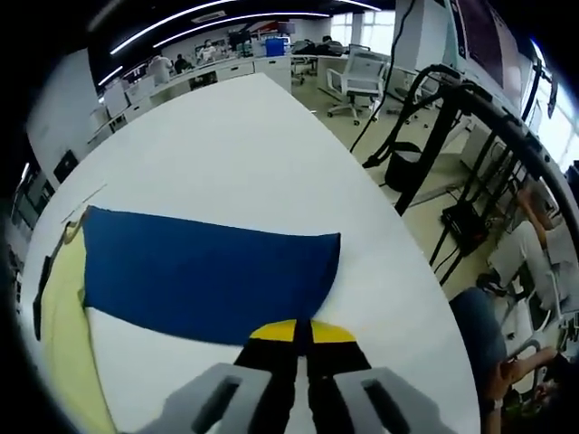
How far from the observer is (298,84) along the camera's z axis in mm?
2975

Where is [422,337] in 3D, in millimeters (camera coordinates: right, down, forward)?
(102, 87, 115)

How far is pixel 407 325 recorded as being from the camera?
12.3cm

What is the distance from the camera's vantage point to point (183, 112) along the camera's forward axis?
42.5cm

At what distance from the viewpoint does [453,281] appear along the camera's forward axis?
862 millimetres

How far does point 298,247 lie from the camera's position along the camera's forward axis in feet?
0.527

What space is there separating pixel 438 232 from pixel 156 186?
1432mm

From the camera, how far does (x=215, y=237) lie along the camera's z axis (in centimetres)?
17.1

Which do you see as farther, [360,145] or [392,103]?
[392,103]

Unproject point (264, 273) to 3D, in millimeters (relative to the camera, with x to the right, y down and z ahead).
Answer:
(-27, 33, 150)

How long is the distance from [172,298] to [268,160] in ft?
0.651

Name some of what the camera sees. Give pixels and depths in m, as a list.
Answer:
- blue sleeve (204,271): 0.151 m

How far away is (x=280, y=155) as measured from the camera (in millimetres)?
244

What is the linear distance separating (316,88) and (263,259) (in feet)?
12.321

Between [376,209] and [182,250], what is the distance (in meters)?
0.203

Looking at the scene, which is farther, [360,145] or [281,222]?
[360,145]

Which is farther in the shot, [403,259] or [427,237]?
[427,237]

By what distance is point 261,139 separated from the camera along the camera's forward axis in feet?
0.890
